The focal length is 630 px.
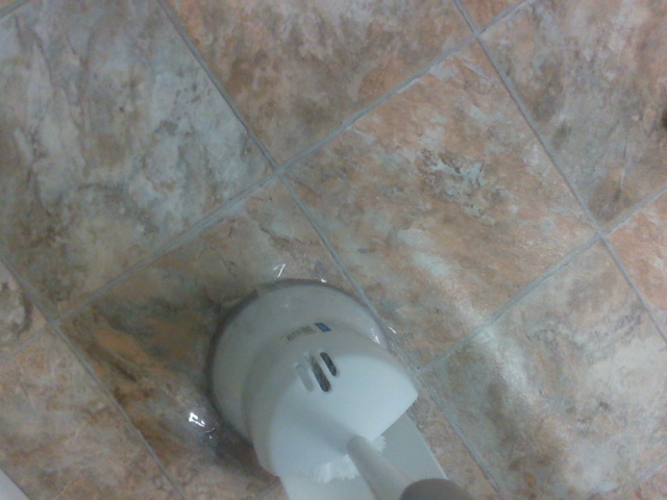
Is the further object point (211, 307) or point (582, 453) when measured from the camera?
point (582, 453)

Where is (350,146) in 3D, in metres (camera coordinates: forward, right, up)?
(0.495, 0.012, 0.076)

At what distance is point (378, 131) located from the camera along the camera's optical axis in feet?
1.637

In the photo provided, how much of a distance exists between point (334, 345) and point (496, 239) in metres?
0.225

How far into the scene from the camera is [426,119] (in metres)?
0.507

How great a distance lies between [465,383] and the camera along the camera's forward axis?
0.521 m

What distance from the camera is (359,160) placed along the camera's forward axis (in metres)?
0.497

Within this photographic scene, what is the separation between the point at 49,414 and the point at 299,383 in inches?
9.27

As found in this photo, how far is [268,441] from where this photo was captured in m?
0.325

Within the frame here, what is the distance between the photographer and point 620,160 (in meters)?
0.540

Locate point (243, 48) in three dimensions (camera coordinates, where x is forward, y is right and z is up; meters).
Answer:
(0.476, -0.069, 0.147)

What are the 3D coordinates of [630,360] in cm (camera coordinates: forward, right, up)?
(54.8, 25.4, -10.1)

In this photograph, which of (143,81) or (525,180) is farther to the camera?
(525,180)

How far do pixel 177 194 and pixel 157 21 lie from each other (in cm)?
12.6

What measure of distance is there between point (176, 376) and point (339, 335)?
17.0 centimetres

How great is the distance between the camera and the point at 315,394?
32.3cm

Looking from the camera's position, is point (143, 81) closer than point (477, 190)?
Yes

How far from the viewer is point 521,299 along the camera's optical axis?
1.731ft

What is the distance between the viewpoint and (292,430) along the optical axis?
31.9 cm

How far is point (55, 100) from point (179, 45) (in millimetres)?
96

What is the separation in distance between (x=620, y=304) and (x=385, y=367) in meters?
0.301
